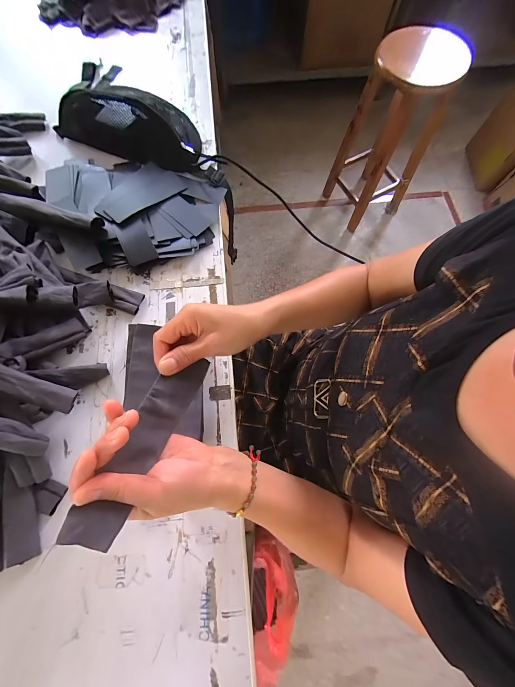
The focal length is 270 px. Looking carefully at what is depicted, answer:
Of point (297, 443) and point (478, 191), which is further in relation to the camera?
point (478, 191)

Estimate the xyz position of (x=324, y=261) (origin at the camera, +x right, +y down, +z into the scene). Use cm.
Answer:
(34.0, -41.7, 138.0)

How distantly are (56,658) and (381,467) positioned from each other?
44.5 cm

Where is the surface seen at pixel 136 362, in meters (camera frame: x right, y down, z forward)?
(-0.173, 0.027, 0.387)

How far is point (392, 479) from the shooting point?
0.758 ft

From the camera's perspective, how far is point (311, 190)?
1.57 meters

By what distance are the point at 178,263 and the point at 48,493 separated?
0.39m

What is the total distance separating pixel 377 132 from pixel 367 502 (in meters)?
1.52

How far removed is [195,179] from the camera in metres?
0.52

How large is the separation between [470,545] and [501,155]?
176.6cm

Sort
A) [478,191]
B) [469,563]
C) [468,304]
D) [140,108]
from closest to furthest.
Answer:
[469,563]
[468,304]
[140,108]
[478,191]

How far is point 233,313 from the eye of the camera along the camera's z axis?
29.3cm

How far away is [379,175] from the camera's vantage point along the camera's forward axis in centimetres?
113.1

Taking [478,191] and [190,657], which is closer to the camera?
[190,657]

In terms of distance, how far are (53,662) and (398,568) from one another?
1.363 feet

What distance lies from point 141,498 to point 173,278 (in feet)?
1.13

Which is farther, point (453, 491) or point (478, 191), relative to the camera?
point (478, 191)

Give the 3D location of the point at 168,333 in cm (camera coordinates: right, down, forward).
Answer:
(-9.2, -1.0, 27.9)

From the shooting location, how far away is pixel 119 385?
409 millimetres

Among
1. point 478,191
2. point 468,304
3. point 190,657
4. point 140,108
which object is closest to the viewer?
point 468,304

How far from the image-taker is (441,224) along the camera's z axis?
58.49 inches

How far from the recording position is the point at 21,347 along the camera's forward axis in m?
0.38

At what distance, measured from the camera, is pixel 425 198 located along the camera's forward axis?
1.46m
